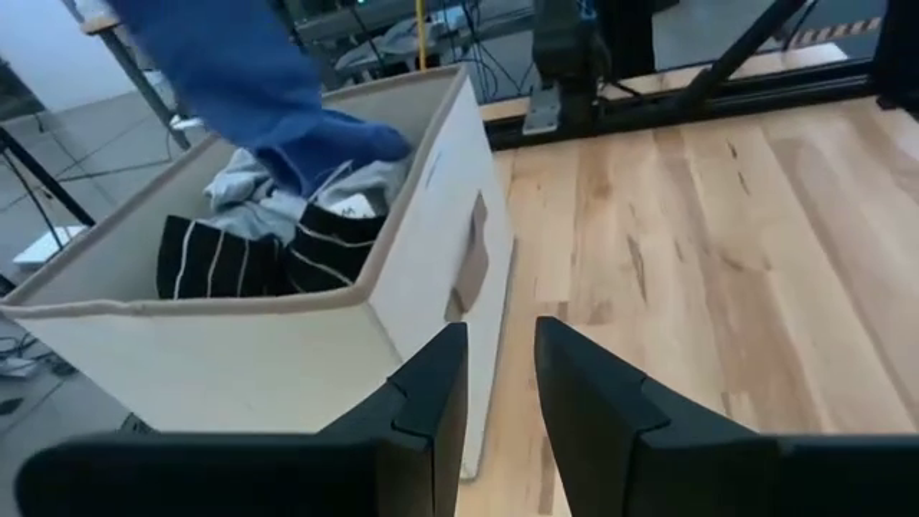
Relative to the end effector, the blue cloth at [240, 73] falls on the left.
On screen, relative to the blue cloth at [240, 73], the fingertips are lower.
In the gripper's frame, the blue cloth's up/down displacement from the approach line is 70 millimeters up.
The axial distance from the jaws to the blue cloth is 257 millimeters.
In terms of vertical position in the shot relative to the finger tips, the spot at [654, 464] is further down.
